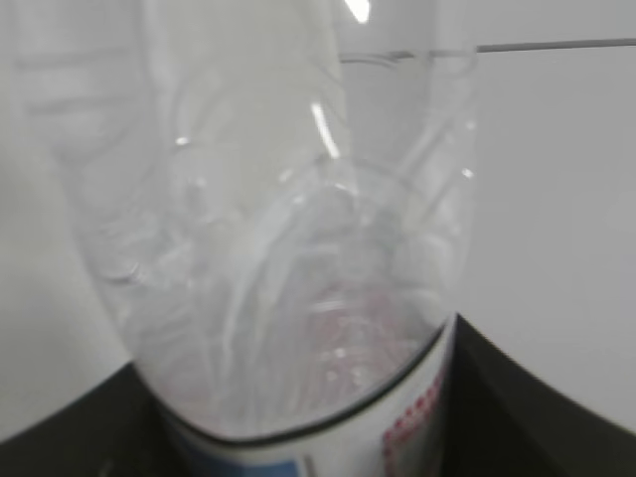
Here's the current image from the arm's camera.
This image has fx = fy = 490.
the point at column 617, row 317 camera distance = 13.5 in
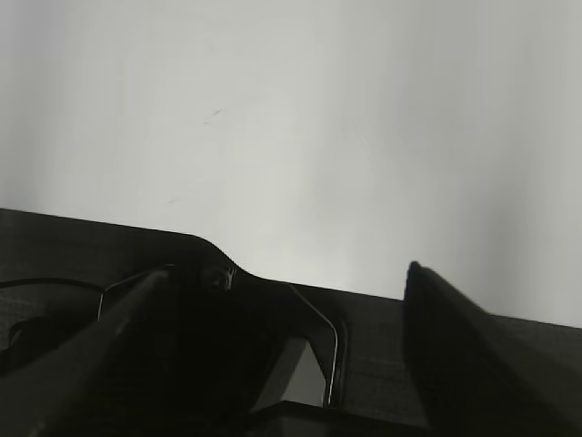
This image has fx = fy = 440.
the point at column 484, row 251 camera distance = 12.4 in
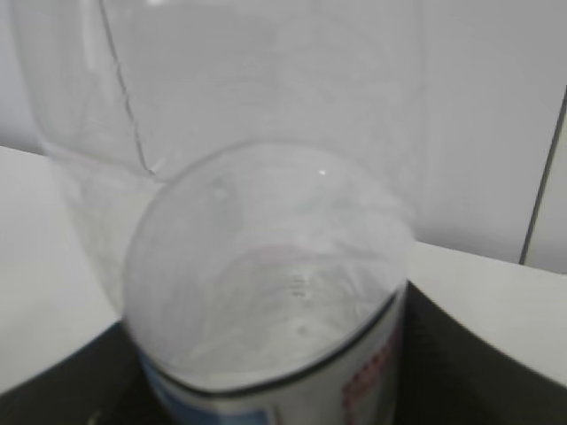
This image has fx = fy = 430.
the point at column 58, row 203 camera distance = 19.9 in
